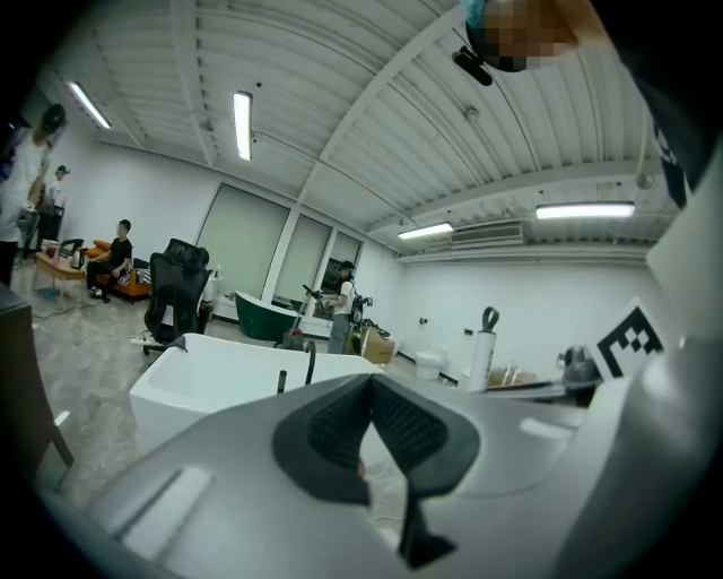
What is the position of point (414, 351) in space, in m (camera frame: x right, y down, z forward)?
(1.125, 1.425, 3.702)

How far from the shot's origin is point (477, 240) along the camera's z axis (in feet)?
8.146

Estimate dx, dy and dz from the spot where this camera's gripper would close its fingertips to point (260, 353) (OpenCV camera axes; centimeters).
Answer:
(-68.9, 36.5, 85.9)

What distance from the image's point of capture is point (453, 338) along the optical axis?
3052mm

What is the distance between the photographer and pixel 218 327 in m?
2.246

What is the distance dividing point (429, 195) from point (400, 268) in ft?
8.444

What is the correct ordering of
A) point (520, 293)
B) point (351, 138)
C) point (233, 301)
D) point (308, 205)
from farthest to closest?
point (308, 205)
point (233, 301)
point (520, 293)
point (351, 138)

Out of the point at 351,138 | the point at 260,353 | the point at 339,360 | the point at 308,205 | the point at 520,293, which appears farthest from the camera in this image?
the point at 308,205

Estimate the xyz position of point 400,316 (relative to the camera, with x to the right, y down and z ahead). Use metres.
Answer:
(0.919, 0.698, 4.327)

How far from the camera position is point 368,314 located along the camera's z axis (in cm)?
419.7

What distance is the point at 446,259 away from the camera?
3.605 metres

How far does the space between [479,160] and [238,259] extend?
3948 mm

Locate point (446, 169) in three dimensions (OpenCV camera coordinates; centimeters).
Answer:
(96.9, -142.8, 165.9)

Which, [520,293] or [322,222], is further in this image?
[322,222]

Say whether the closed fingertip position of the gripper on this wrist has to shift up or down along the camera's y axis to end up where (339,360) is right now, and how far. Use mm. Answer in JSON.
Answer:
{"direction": "down", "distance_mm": 524}

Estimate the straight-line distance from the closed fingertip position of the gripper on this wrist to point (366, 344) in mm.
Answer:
2868

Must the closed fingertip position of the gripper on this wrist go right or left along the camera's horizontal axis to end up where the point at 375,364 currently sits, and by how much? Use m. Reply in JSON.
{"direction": "right", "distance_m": 0.185}

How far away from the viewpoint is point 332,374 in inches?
40.46

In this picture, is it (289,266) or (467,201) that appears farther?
(289,266)

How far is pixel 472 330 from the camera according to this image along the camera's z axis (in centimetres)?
278.5

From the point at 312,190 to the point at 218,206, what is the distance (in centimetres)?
182.6

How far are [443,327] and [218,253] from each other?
461.2 centimetres

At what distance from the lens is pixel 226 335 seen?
2.133 m

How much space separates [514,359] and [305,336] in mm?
3891

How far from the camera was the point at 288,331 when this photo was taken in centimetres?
209.9

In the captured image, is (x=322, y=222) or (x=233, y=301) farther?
(x=322, y=222)

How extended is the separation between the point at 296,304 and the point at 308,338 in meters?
0.770
